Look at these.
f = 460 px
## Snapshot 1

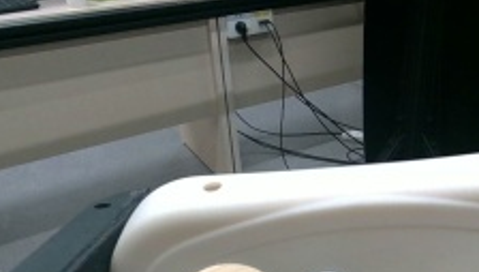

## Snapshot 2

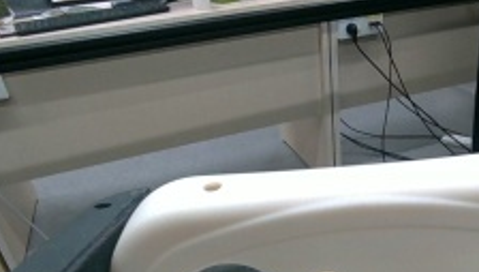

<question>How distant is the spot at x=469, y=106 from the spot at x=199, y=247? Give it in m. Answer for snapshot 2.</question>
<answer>2.59 meters</answer>
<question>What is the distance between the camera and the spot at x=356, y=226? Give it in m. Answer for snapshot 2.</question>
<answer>0.07 meters</answer>
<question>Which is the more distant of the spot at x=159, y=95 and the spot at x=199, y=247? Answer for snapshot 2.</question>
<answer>The spot at x=159, y=95</answer>
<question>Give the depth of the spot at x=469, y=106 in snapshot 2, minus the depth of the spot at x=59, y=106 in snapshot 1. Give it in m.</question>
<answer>0.83 meters</answer>
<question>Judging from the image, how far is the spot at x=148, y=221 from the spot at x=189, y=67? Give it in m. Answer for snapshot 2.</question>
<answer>1.50 meters</answer>
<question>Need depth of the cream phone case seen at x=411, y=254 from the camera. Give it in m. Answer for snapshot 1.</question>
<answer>0.07 meters</answer>
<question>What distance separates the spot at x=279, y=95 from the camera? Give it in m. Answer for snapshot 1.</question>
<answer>1.80 meters</answer>
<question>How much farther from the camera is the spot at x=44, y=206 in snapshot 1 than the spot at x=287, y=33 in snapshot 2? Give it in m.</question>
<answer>0.36 meters</answer>
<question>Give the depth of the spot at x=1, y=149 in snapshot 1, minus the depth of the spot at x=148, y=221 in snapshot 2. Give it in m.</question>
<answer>1.43 meters</answer>
